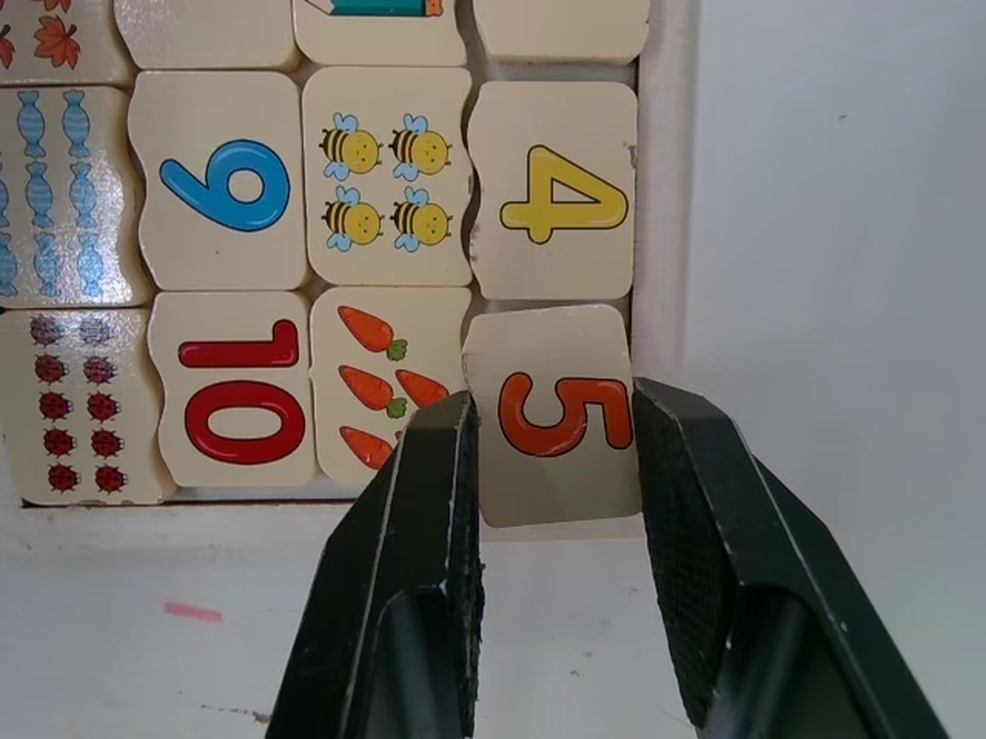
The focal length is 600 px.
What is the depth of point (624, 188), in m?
0.098
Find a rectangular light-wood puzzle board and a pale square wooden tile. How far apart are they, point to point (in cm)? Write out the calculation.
Rectangular light-wood puzzle board: at (358, 177), depth: about 9.8 cm
Pale square wooden tile: at (227, 350), depth: about 10.4 cm
Offset in the image plane: about 3.7 cm
Depth offset = 10.4 - 9.8 = 0.6 cm
Distance = sqrt(offset in the image plane^2 + depth offset^2) = sqrt(3.7^2 + 0.6^2) = 3.7 cm
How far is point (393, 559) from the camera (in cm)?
6.4
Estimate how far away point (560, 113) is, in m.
0.096
